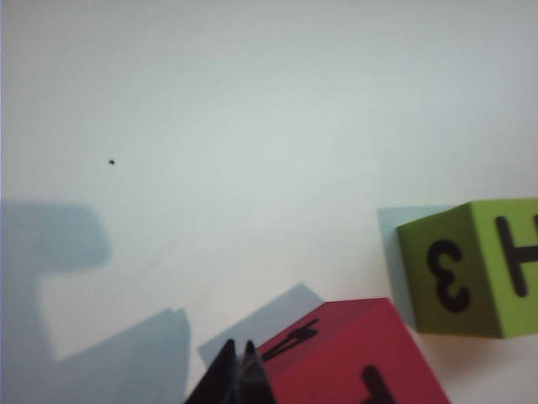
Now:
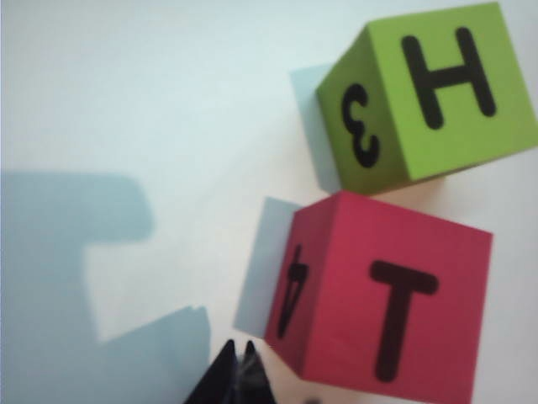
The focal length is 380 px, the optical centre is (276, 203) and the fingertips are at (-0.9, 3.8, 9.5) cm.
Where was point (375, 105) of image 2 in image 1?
[469, 264]
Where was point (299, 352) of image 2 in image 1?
out of view
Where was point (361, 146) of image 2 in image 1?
[448, 292]
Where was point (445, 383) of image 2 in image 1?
out of view
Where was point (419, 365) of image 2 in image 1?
out of view
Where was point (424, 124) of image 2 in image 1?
[513, 292]
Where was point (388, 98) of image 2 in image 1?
[486, 265]
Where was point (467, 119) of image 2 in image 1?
out of view
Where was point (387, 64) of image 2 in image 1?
[485, 236]
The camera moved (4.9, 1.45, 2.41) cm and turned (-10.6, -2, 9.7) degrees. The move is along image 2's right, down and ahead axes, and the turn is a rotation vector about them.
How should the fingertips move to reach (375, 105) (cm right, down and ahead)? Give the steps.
In image 1: (469, 264)
Lens distortion: small
Corrected for the turn = (469, 264) rotated by (10.6, 2, -9.7) degrees = (487, 159)
Shift in x = 487 - 375 = 112 px
Pixels from centre = 487 - 276 = 211 px
Depth = (focal length * move right - pixels from centre * move ahead) / shift = (380 * 4.9 - 211 * 2.41) / 112 = (1862 - 508.51) / 112 = 1353.49 / 112 = 12.1 cm
Right of the camera = (x - centre x) * depth / focal length = (375 - 276) * 12.1 / 380 = 3.2 cm
Down from the camera = (y - centre y) * depth / focal length = (105 - 203) * 12.1 / 380 = -3.1 cm
From the fingertips = (right, down, depth) - fingertips = (3.2, -3.1, 12.1) - (-0.9, 3.8, 9.5) = (4.1, -6.9, 2.6) cm
Between the fingers? no
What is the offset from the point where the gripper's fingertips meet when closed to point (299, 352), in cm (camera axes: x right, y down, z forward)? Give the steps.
In image 1: out of view, so can't triangulate
Depth by eye: about 10.3 cm
Right of the camera = (x - centre x) * depth / focal length = (299 - 276) * 10.3 / 380 = 0.6 cm
Down from the camera = (y - centre y) * depth / focal length = (352 - 203) * 10.3 / 380 = 4.0 cm
From the fingertips = (right, down, depth) - fingertips = (0.6, 4.0, 10.3) - (-0.9, 3.8, 9.5) = (1.5, 0.2, 0.8) cm
Between the fingers? maybe
